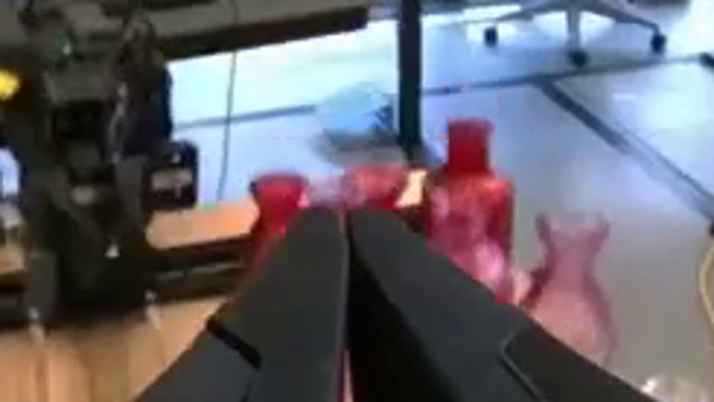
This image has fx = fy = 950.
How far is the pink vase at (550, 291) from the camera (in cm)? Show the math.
True size ≈ 4.3 cm
Edges: (522, 293), (601, 289)
Apparent size = √((601 - 522)² + (293 - 289)²) = 79 px
Distance from the camera = focal length · true size / apparent size = 950 · 4.3 / 79 = 51.7 cm
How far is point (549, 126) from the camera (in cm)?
314.9
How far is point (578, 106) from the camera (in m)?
3.28
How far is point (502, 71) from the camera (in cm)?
355.6
